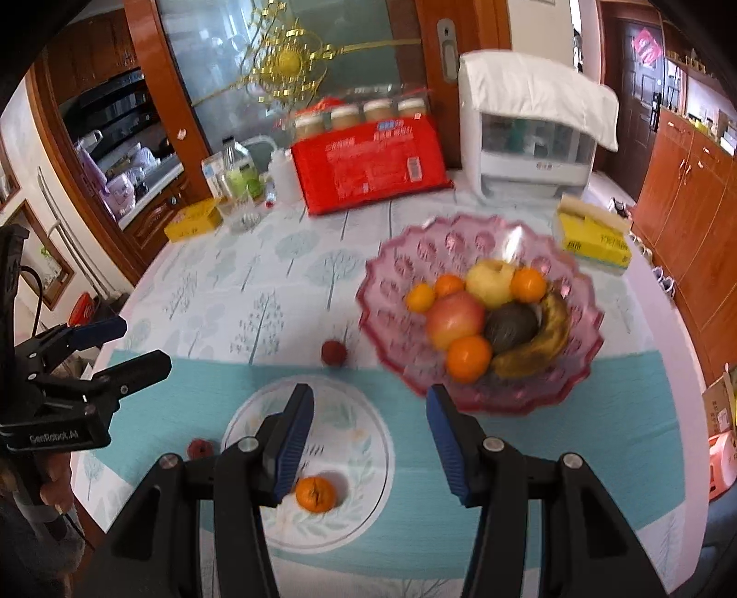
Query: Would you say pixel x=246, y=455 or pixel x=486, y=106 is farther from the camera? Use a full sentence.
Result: Checking pixel x=246, y=455 against pixel x=486, y=106, the farther from the camera turns out to be pixel x=486, y=106.
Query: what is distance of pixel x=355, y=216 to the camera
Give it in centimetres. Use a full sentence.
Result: Looking through the camera, pixel x=355, y=216 is about 51.5 centimeters away.
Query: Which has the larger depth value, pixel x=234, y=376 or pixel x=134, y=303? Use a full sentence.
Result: Between pixel x=134, y=303 and pixel x=234, y=376, the one that lies farther from the camera is pixel x=134, y=303.
